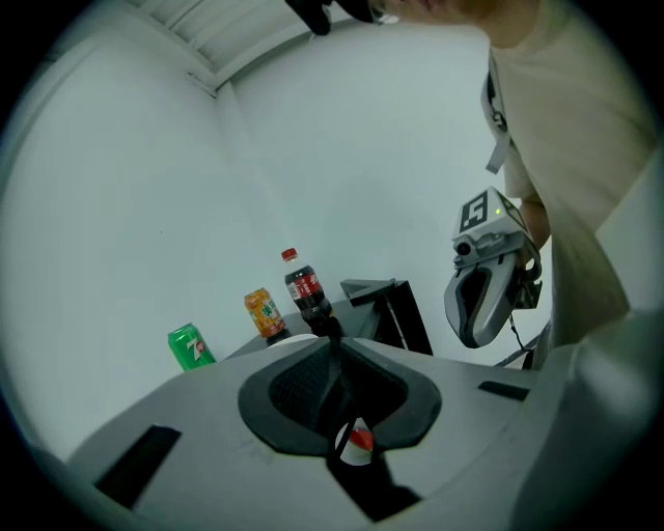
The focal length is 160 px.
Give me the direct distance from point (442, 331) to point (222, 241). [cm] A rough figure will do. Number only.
105
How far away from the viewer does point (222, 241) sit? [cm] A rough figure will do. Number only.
50
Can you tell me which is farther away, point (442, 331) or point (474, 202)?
point (442, 331)
